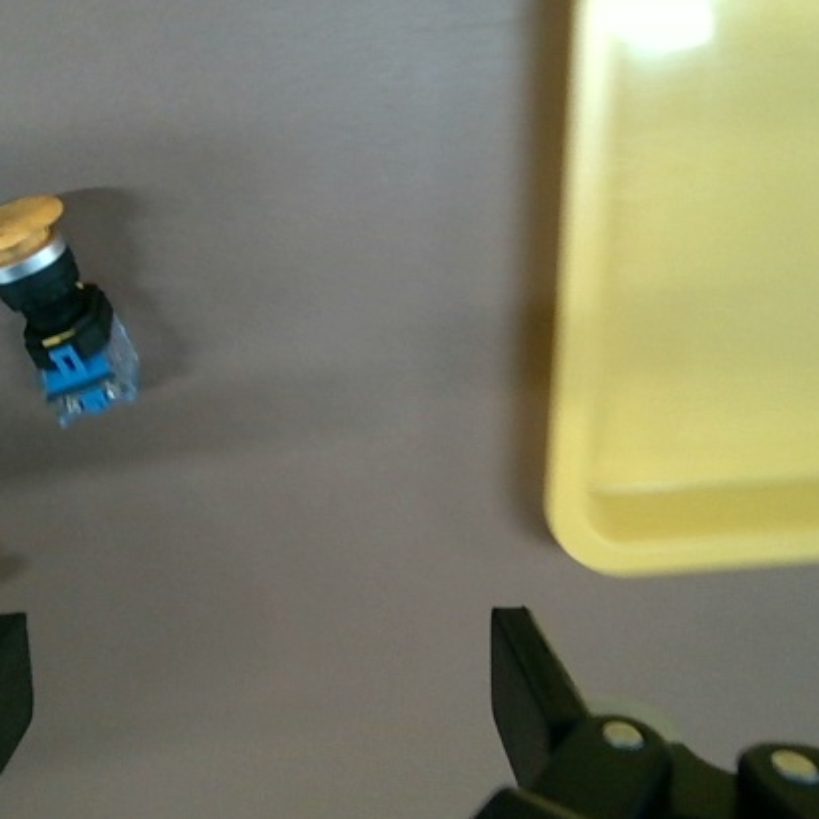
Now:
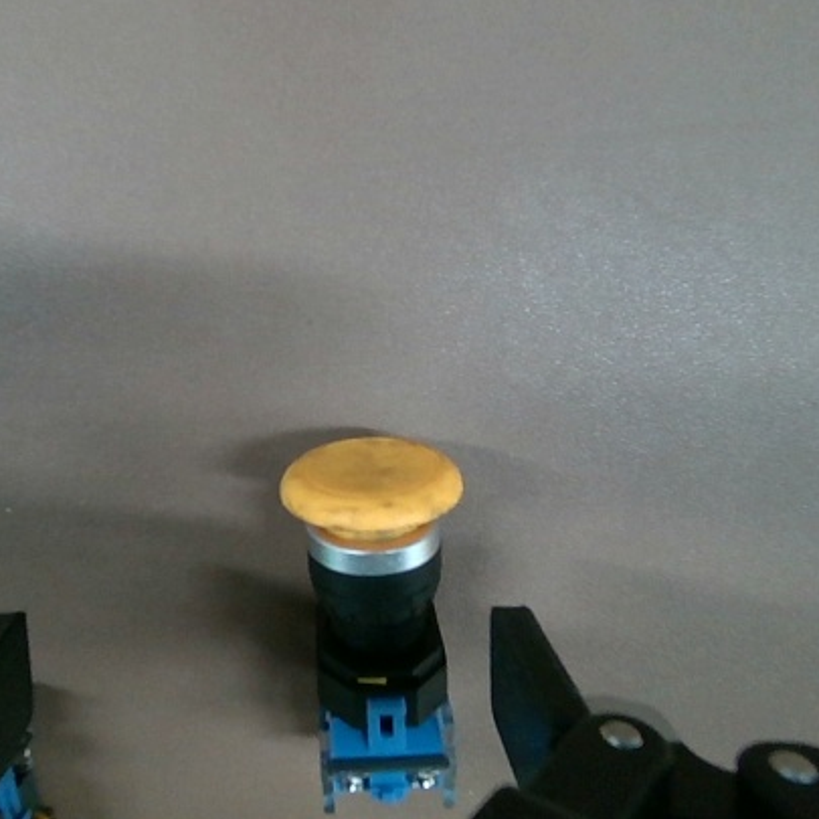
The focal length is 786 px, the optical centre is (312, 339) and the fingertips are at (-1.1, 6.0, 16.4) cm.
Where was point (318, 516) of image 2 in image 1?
out of view
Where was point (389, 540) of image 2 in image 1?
[21, 255]
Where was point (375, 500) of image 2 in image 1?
out of view
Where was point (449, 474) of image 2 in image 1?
[48, 205]
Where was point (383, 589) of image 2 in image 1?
[31, 284]
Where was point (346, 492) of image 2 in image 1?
out of view
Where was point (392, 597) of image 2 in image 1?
[39, 287]
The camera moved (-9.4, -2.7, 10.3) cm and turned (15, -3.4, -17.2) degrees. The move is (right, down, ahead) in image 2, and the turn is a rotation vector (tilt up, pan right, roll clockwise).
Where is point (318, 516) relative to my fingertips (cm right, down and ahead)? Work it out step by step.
Match in image 1: out of view, so can't triangulate
Estimated depth ≈ 15.9 cm
Right of the camera = (x − centre x) × depth ÷ focal length = (318 − 312) × 15.9 ÷ 786 = 0.1 cm
Down from the camera = (y − centre y) × depth ÷ focal length = (516 − 339) × 15.9 ÷ 786 = 3.6 cm
Offset = (right, down, depth) − fingertips = (0.1, 3.6, 15.9) − (-1.1, 6.0, 16.4) = (1.2, -2.4, -0.5) cm
Would the fingertips close on that exact spot? no
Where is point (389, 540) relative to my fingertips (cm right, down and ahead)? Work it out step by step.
Match in image 1: (21, 255)
Lens distortion: small
With the camera's turn undone = (21, 255) rotated by (-15, 3.4, 17.2) degrees = (81, 385)
Shift in x = 81 − 389 = -308 px
Pixels from centre = 81 − 312 = -231 px
Depth = (focal length × move right − pixels from centre × move ahead) ÷ shift = (786 × (-9.4) − (-231) × 10.3) ÷ (-308) = (-7388.4 − (-2379.3)) ÷ (-308) = -5009.1 ÷ (-308) = 16.3 cm
Right of the camera = (x − centre x) × depth ÷ focal length = (389 − 312) × 16.3 ÷ 786 = 1.6 cm
Down from the camera = (y − centre y) × depth ÷ focal length = (540 − 339) × 16.3 ÷ 786 = 4.2 cm
Offset = (right, down, depth) − fingertips = (1.6, 4.2, 16.3) − (-1.1, 6.0, 16.4) = (2.7, -1.8, -0.1) cm
Would the fingertips close on that exact spot? maybe
